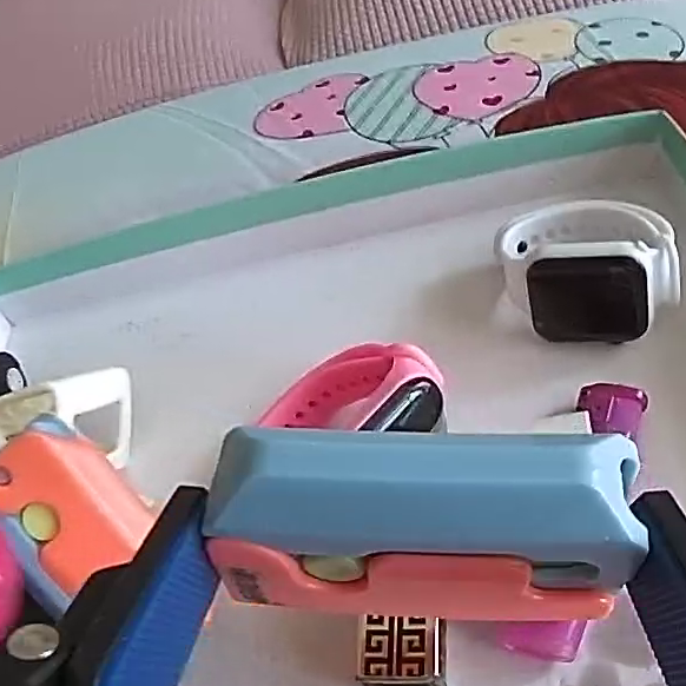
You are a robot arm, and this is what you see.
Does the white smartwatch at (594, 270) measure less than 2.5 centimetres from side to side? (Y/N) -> N
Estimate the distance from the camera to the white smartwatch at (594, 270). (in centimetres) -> 21.0 centimetres
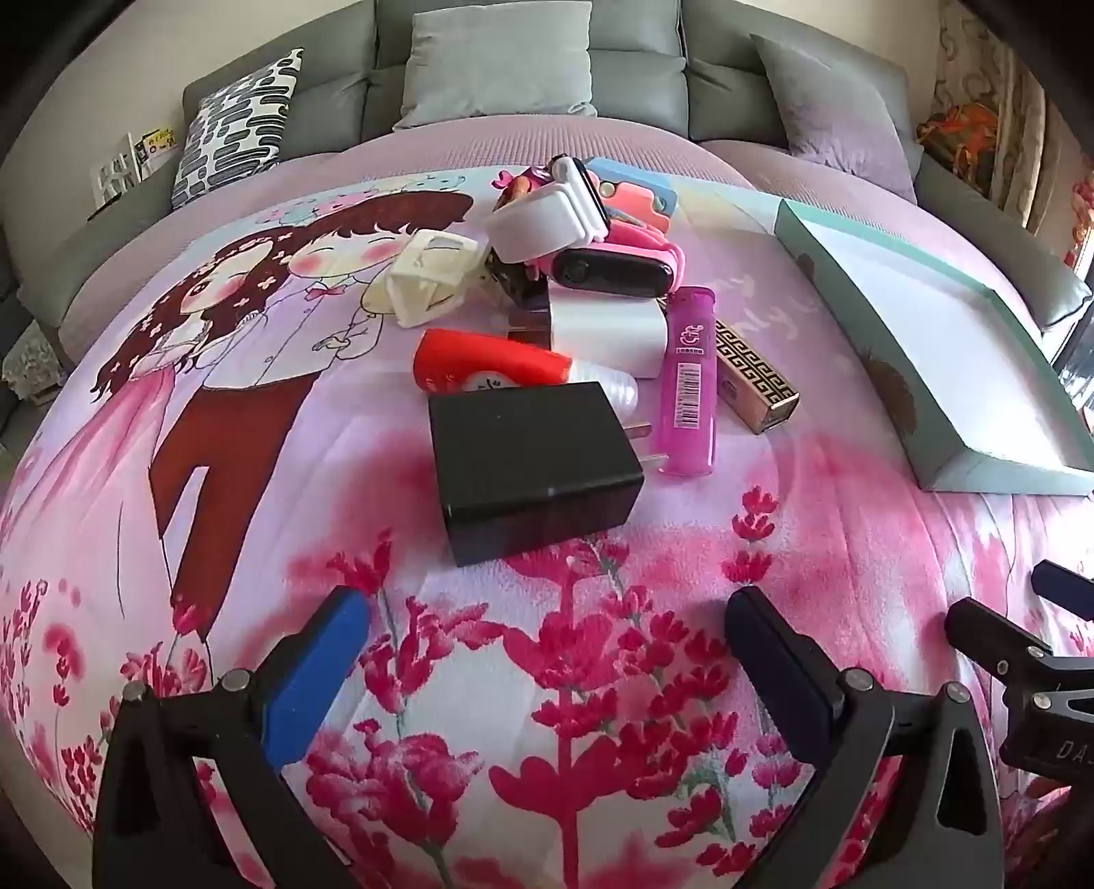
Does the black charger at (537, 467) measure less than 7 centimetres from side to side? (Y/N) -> Y
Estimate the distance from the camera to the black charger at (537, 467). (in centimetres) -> 10.2 centimetres
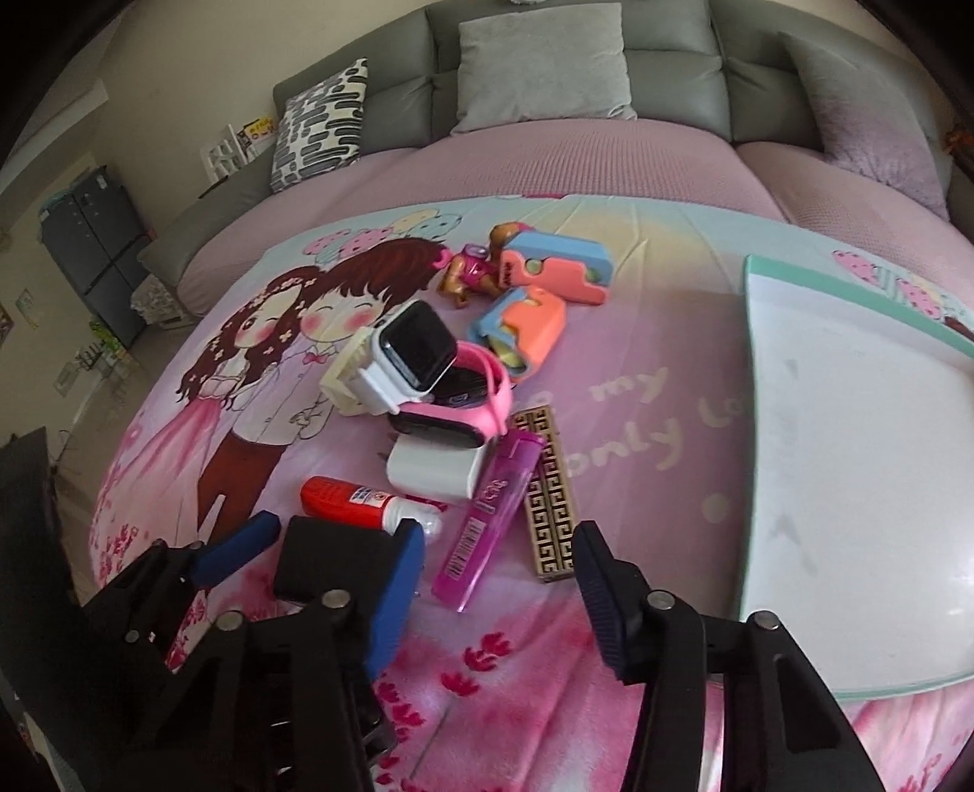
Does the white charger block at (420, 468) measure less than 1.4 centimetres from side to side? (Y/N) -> N
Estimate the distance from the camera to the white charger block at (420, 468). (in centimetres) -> 16.2 centimetres
